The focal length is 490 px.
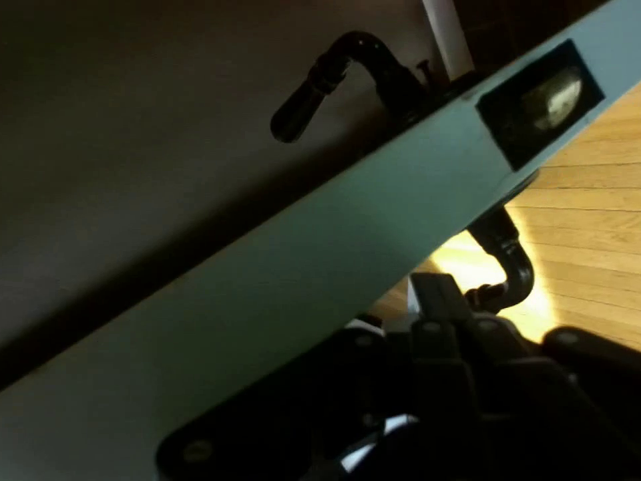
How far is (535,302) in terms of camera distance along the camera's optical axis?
5.838 ft

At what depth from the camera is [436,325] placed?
12.6cm

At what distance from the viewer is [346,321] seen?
12.7 centimetres

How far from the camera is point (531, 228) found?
62.38 inches

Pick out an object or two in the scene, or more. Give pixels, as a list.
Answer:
- latch plate (547, 106)

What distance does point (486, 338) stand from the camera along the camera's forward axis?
120 millimetres

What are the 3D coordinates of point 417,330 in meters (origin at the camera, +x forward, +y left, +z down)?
(0.126, -0.025, 0.023)

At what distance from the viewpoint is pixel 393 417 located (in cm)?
12.5

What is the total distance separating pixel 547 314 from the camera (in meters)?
1.770

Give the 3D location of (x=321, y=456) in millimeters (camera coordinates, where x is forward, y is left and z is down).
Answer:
(107, 0, 47)

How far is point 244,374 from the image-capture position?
11.6cm
